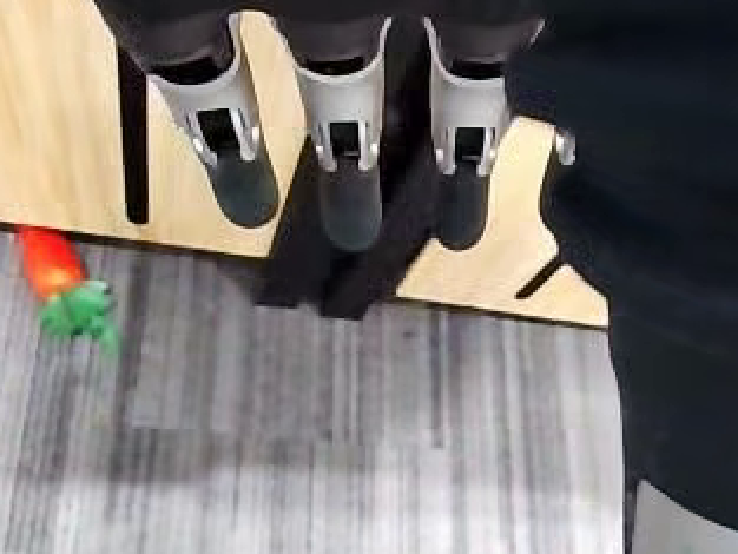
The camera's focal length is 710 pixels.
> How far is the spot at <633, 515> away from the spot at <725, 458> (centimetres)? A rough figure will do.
They're about 2cm apart.
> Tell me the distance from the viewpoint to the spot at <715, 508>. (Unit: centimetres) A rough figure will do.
I'd say 6cm.
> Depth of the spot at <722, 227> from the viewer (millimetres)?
Around 50mm.
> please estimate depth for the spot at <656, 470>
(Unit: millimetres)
Around 66mm.
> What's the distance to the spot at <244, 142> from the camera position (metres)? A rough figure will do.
It's roughly 0.14m from the lens.
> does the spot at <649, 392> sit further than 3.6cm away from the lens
yes
